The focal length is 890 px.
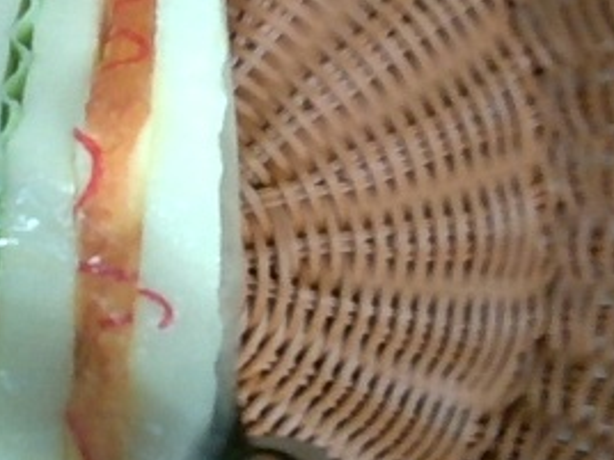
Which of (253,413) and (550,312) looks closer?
(253,413)

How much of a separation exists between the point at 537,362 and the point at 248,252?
79 millimetres

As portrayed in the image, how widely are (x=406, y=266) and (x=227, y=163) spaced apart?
0.091 meters

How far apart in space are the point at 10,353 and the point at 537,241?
14.4cm

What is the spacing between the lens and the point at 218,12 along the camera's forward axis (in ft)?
0.491

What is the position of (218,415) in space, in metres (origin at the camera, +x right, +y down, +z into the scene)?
(-0.013, 0.027, 0.133)

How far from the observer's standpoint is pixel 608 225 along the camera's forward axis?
0.721 ft

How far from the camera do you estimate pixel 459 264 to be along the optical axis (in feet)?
0.744

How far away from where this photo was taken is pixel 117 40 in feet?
0.471

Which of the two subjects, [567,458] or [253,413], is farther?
[567,458]

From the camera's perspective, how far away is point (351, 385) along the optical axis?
0.235 m

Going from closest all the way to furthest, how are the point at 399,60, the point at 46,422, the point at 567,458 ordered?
the point at 46,422
the point at 399,60
the point at 567,458

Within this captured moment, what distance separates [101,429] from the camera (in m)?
0.126

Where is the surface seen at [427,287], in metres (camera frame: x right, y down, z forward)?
(0.028, 0.013, 0.228)

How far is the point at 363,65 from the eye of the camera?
20.9 centimetres

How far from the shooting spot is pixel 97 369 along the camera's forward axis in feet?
0.419

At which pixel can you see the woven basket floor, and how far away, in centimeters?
[463,129], 21.8 centimeters
